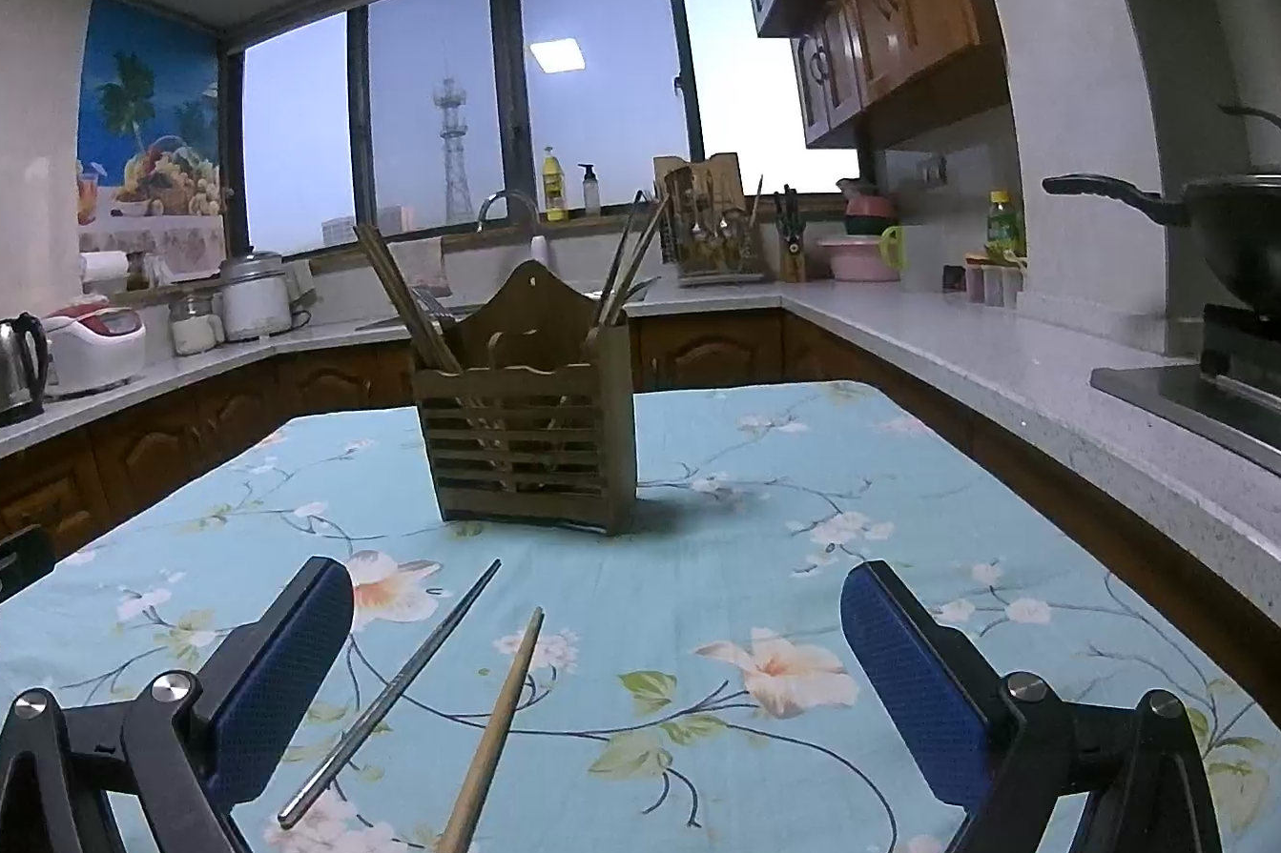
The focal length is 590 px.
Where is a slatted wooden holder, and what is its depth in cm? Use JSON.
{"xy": [530, 432], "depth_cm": 37.1}
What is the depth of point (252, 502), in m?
0.46
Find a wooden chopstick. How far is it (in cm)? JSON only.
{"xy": [450, 849], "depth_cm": 14.5}
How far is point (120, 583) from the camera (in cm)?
30.7
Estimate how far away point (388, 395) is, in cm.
145.9
